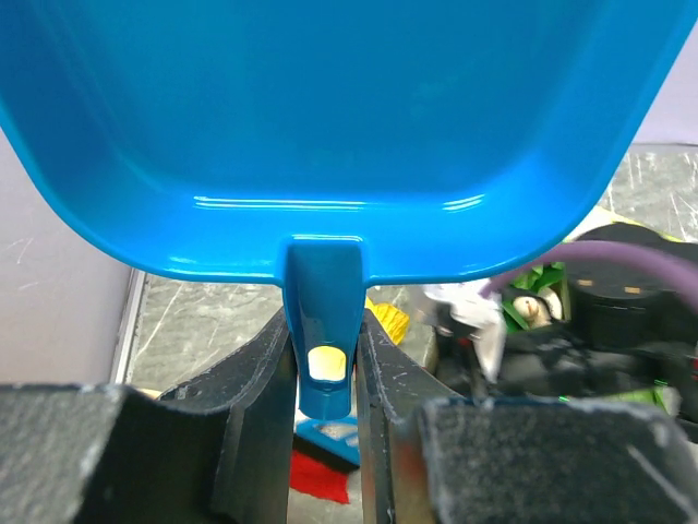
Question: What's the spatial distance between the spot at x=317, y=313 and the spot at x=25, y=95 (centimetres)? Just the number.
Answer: 7.6

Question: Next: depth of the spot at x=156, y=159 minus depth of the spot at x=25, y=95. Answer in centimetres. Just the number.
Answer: 2.5

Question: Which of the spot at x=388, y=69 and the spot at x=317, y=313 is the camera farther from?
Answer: spot at x=317, y=313

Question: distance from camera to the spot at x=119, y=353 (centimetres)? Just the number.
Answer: 55.5

